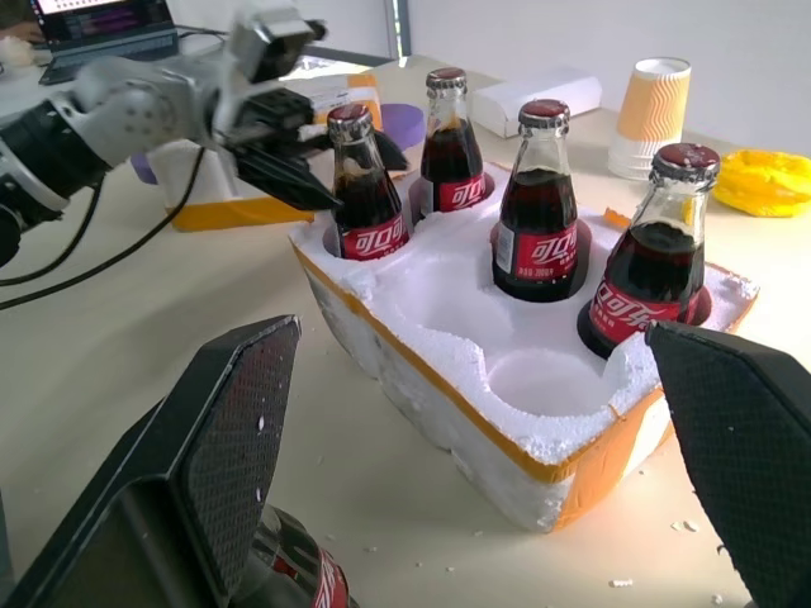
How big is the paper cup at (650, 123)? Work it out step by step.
Physical span ≈ 12.7 cm
Endpoints: (636, 177), (669, 58)
Apparent span = √((669 - 636)² + (177 - 58)²) = 123 px
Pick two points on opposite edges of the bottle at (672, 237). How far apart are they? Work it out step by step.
Physical span ≈ 9.7 cm
Endpoints: (625, 338), (714, 152)
Apparent span = √((714 - 625)² + (338 - 152)²) = 206 px
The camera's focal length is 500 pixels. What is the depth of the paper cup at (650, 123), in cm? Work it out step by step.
Distance from the camera = focal length × physical span / apparent span = 500 × 12.7 / 123 = 51.6 cm
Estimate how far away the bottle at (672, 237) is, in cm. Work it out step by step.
Distance from the camera = focal length × physical span / apparent span = 500 × 9.7 / 206 = 23.5 cm
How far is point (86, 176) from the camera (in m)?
0.352
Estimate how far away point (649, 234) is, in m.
0.241
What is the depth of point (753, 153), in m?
0.480
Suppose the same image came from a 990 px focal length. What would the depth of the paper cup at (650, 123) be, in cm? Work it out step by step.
Distance from the camera = focal length × physical span / apparent span = 990 × 12.7 / 123 = 102.2 cm
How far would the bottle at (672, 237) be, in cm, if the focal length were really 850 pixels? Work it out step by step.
Distance from the camera = focal length × physical span / apparent span = 850 × 9.7 / 206 = 40.0 cm
